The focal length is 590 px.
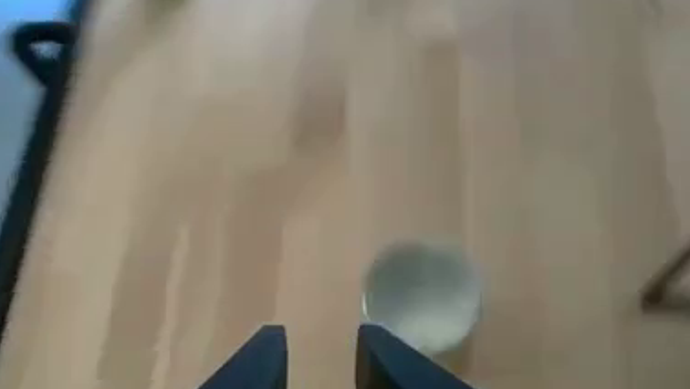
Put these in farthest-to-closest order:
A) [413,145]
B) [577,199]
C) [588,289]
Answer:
[413,145]
[577,199]
[588,289]

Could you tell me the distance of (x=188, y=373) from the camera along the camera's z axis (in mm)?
432

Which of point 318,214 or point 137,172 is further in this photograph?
point 137,172

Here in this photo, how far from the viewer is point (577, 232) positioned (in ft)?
1.475

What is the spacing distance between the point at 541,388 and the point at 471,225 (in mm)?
126

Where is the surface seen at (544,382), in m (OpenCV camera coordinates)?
(0.131, 0.125, 0.401)

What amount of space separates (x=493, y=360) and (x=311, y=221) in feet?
0.567

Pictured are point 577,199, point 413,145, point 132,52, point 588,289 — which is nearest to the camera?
point 588,289

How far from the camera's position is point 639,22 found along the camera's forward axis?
1.743ft

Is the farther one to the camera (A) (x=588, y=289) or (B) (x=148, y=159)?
(B) (x=148, y=159)

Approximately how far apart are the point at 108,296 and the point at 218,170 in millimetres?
145

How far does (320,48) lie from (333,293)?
0.798ft

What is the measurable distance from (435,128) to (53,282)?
353mm

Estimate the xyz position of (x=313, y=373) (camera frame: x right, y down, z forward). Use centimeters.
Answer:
(-2.4, 13.0, 42.1)

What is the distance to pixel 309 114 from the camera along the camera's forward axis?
53.5cm

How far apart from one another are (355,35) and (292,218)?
194 millimetres

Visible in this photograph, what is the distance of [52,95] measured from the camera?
58.1 centimetres

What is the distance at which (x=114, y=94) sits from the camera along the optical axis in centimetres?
58.2

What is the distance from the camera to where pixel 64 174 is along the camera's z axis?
21.31 inches

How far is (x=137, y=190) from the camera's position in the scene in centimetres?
52.0

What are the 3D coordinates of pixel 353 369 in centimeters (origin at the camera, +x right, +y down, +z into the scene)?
(0.5, 12.6, 42.0)

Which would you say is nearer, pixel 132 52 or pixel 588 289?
pixel 588 289

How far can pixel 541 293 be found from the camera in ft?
1.416
